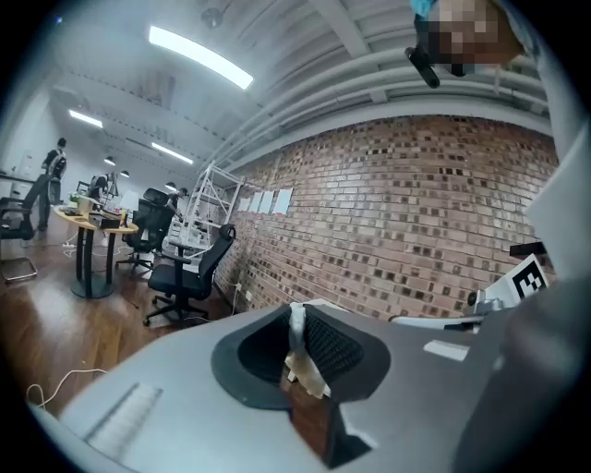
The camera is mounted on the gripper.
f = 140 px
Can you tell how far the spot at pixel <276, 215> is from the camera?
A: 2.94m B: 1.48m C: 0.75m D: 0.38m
B
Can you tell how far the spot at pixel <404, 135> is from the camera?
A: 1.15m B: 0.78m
B
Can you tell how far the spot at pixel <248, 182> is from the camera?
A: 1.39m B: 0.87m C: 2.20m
C
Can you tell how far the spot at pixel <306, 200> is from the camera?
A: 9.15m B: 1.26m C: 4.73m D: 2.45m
B
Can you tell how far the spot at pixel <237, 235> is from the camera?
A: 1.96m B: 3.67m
A
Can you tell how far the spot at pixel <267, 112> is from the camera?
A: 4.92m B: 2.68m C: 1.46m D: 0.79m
C
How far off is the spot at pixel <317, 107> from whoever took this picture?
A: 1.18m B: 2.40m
A
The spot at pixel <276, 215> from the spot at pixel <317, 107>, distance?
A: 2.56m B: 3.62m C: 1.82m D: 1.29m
D
